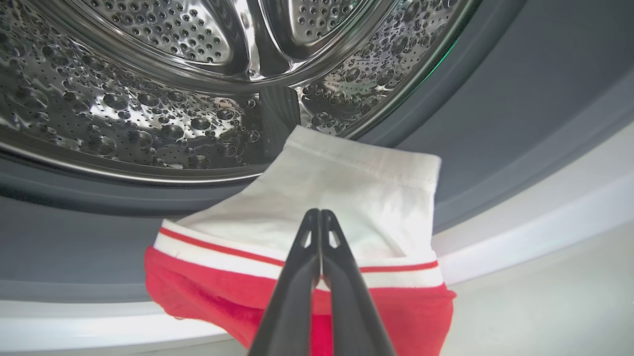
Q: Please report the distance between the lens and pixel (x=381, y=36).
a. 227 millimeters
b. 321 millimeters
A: b.
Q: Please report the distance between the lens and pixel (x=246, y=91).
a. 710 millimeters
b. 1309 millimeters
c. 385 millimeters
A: c.
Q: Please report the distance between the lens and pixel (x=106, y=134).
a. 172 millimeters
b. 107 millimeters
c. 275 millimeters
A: c.
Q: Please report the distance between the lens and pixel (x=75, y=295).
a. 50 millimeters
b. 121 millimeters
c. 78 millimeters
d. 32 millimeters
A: b.
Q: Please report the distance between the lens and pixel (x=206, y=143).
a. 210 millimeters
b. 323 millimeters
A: b.
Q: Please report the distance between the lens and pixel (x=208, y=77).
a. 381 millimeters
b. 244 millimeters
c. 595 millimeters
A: a.
